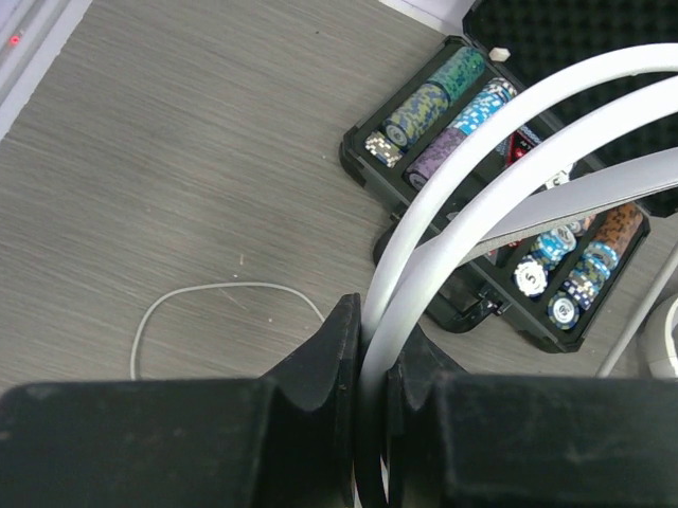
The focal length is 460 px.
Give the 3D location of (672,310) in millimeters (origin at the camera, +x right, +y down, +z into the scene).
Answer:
(396, 67, 507)

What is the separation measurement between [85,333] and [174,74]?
276 mm

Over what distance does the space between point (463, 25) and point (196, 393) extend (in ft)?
1.88

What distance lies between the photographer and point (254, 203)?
19.09 inches

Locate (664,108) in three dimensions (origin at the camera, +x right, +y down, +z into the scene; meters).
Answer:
(0.058, -0.026, 0.077)

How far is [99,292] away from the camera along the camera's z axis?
43.9 centimetres

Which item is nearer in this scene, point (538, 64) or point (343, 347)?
point (343, 347)

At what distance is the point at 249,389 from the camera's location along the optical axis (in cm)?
3.6

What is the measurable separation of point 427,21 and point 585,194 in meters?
0.55

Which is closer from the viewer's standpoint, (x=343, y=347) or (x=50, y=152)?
(x=343, y=347)

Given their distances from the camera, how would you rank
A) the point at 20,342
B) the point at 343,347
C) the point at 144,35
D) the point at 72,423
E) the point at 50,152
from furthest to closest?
the point at 144,35 > the point at 50,152 > the point at 20,342 > the point at 343,347 > the point at 72,423

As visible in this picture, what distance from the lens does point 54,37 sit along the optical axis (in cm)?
48.5

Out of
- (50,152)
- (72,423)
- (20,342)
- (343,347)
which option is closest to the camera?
(72,423)

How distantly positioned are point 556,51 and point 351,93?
23.3 cm

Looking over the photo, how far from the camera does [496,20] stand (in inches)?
19.75

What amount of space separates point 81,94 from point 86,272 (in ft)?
0.59

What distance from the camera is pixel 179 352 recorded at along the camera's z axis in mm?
440

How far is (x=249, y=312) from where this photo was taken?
1.509ft

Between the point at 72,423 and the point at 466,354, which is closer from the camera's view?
the point at 72,423

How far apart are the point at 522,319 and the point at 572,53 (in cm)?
29.4

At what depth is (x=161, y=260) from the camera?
0.46 metres

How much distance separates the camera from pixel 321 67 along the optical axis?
1.756ft

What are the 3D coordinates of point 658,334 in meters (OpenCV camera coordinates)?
(0.378, 0.096, 0.506)
